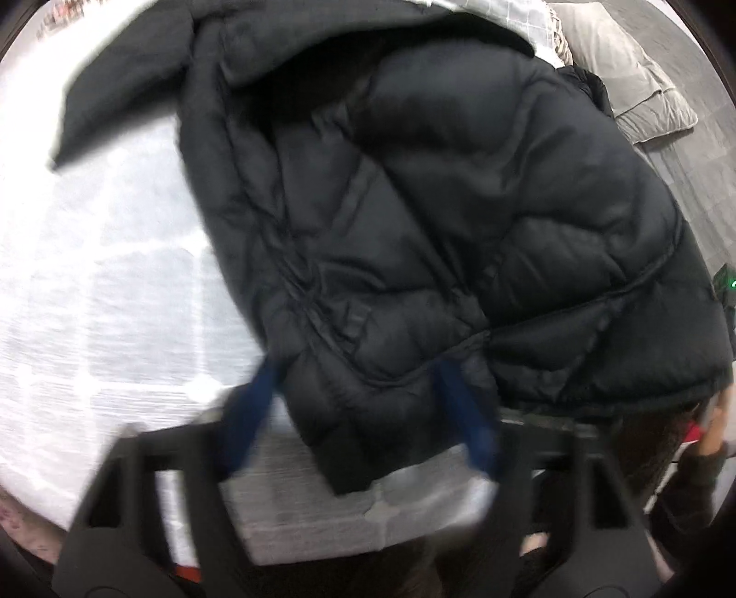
Find the depth of pixel (233, 122). Round it.
11 cm

Looking at this photo, would you say pixel (186, 445) is nearer to the camera than pixel (188, 319)?
yep

Guess how far pixel (426, 255) is from the lens. Round it.
12 cm

How far is pixel (549, 299) from where the picture was taken? Round it.
10 cm

